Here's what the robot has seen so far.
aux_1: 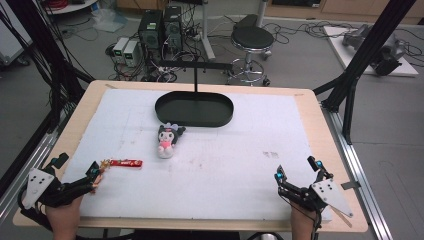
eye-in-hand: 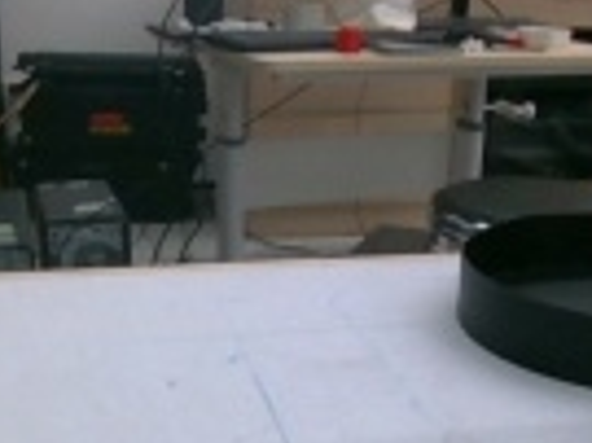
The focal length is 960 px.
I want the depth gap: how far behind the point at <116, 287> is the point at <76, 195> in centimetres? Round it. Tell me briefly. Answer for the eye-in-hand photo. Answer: About 144 cm further away.
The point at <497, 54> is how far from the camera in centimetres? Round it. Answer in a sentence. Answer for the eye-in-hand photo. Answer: The camera is 166 cm from the point at <497, 54>.
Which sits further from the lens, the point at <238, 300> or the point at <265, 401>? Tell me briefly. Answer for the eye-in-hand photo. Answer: The point at <238, 300>, I'd say.
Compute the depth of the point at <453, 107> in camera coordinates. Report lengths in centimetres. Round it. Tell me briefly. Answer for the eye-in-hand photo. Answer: Roughly 227 cm from the viewpoint.
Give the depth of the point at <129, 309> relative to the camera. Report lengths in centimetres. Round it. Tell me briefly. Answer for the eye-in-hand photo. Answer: Around 44 cm.
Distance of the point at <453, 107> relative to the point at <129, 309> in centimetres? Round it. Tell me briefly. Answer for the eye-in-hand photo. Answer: approx 191 cm
